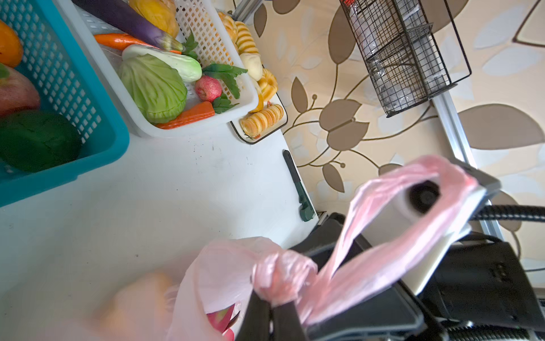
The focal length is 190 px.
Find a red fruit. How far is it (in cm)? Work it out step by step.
Position in the image: (207, 85)
Endpoints: (197, 95), (218, 81)
Span in the image = √((218 − 197)² + (95 − 81)²) = 25 px
Actual span ≈ 5.3 cm
Depth = focal length × actual span ÷ span in the image = 190 × 5.3 ÷ 25 = 40.3 cm
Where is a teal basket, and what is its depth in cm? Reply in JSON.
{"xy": [55, 65], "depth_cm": 22.3}
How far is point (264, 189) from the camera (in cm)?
51.6
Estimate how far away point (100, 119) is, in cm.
22.4
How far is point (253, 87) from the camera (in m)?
0.427
